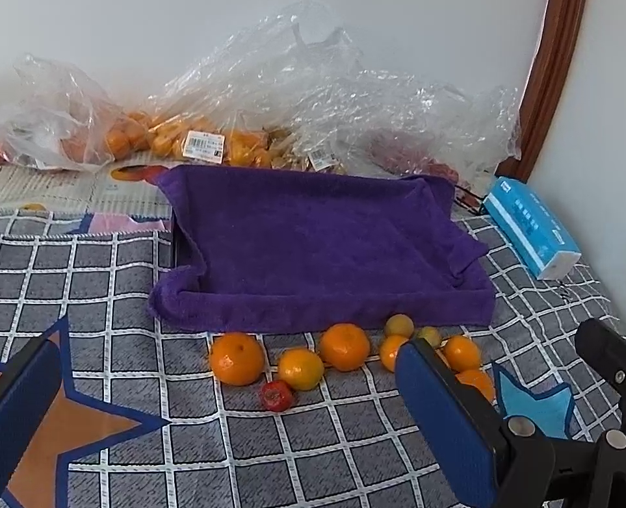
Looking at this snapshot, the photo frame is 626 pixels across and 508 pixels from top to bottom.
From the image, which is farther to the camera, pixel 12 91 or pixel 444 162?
pixel 444 162

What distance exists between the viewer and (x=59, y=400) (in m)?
0.230

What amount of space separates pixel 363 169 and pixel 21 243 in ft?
1.454

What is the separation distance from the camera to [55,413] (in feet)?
0.724

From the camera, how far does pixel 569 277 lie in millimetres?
537

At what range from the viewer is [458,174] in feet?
2.071

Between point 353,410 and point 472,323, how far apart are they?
17.6 cm

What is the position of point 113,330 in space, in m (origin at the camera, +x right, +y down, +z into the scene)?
(-0.155, 0.063, 0.284)

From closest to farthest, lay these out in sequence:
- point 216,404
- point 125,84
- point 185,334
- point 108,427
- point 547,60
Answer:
point 108,427, point 216,404, point 185,334, point 125,84, point 547,60

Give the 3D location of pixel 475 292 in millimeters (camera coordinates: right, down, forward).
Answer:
(169, 40, 388)

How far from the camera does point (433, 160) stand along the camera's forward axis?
2.064ft

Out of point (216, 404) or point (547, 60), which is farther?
point (547, 60)

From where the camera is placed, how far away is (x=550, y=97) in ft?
2.184

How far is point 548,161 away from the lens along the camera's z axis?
2.341 ft

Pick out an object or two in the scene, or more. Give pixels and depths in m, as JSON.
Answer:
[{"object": "small red fruit", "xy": [277, 395], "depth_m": 0.275}, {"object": "mandarins", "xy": [344, 346], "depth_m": 0.313}, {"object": "purple towel-lined tray", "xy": [320, 244], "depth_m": 0.437}, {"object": "checked cloth", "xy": [171, 490], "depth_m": 0.209}]

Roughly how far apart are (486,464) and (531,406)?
34.1cm

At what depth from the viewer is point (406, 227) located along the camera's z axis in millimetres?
502

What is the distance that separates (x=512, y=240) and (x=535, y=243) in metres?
0.044
